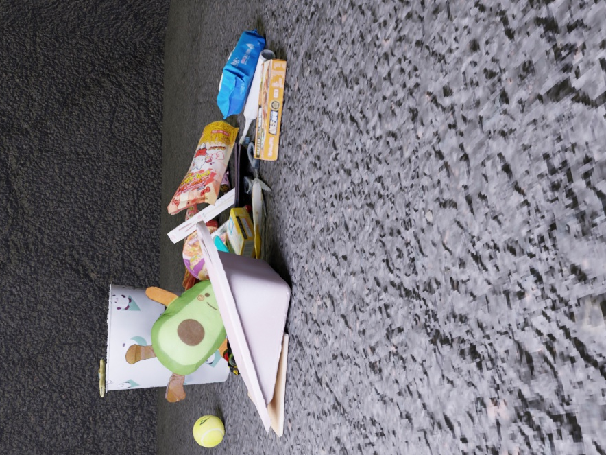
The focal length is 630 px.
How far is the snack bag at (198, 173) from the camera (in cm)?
129.4
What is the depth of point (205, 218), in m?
1.259
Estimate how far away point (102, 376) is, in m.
1.270
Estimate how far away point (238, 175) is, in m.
1.186
